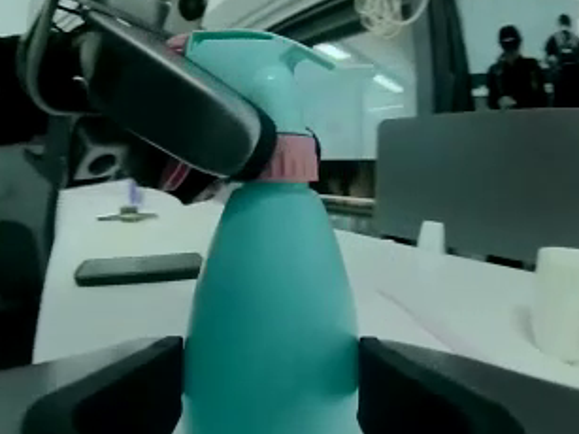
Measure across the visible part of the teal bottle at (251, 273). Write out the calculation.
Physical span ≈ 4.6 cm
Edge pixels: (200, 273), (346, 273)
Apparent span = 346 − 200 = 146 px
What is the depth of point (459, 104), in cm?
85.2
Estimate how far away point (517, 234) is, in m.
0.359
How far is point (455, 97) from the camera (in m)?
0.828
